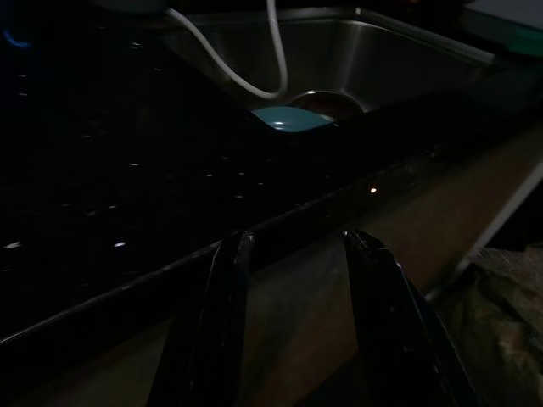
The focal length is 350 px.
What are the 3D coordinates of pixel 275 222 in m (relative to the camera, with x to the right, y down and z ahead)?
(0.000, 0.012, 0.190)

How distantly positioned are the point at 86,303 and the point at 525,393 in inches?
35.25

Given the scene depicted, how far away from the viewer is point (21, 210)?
0.531 feet

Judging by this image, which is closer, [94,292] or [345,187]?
[94,292]

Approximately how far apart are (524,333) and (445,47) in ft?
2.133

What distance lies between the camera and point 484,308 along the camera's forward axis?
0.856 meters

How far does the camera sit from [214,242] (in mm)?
167

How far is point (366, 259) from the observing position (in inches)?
3.64

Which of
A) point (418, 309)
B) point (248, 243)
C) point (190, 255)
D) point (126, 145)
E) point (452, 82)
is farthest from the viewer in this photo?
point (452, 82)

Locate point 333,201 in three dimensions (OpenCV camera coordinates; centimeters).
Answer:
(3.7, 0.0, 21.7)

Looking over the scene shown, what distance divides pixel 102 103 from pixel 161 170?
103 millimetres

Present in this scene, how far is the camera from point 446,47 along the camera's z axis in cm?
66.9

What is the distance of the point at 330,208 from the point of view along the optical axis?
8.65 inches

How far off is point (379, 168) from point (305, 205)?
0.075 meters

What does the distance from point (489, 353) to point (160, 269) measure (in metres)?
0.896

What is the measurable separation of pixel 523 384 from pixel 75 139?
35.94 inches

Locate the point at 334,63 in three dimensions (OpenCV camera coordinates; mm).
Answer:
(135, -308, 778)

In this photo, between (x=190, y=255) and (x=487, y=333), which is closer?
(x=190, y=255)

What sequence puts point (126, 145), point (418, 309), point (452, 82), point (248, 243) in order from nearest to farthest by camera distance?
point (418, 309) < point (248, 243) < point (126, 145) < point (452, 82)

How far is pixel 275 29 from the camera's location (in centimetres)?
52.5

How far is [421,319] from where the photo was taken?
7.2 cm

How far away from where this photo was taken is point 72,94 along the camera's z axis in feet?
0.865

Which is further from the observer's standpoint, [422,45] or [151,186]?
[422,45]
